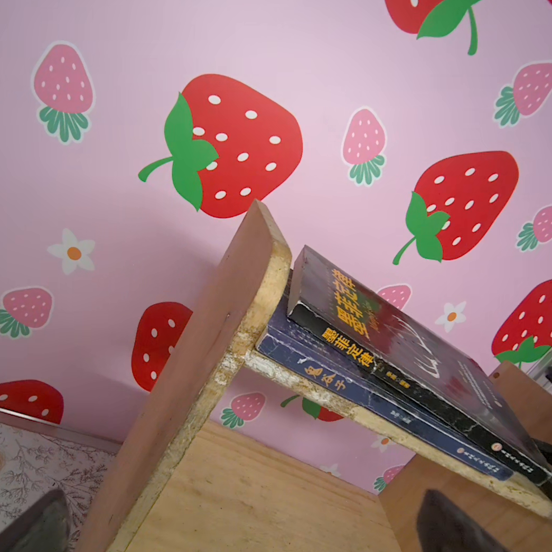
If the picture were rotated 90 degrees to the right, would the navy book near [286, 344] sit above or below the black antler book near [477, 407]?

above

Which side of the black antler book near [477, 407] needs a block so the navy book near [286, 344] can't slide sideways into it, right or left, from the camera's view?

left

